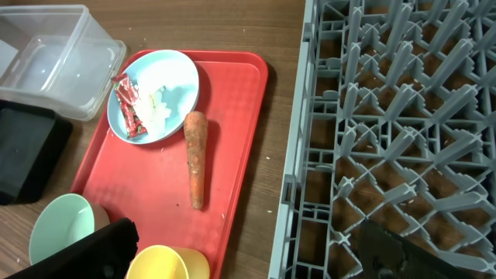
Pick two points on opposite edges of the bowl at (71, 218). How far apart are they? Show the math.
True size ≈ 11.4 cm
Edge pixels: (30, 239), (94, 204)
Size in the image = √((94 - 30)² + (239 - 204)²) = 73 px
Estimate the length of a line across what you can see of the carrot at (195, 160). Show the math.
True size ≈ 14.2 cm
Edge pixels: (195, 111), (195, 208)
Size in the image = 208 - 111 = 97 px
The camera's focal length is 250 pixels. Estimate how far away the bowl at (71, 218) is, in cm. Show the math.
Depth = focal length × true size / size in the image = 250 × 11.4 / 73 = 39.0 cm
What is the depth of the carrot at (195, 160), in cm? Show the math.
Depth = focal length × true size / size in the image = 250 × 14.2 / 97 = 36.6 cm
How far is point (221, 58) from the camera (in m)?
0.440
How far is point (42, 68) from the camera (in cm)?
58.6
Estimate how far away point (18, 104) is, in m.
0.525
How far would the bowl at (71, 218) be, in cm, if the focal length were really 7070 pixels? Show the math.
Depth = focal length × true size / size in the image = 7070 × 11.4 / 73 = 1104.1 cm
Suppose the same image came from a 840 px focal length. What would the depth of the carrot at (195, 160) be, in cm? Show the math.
Depth = focal length × true size / size in the image = 840 × 14.2 / 97 = 123.0 cm
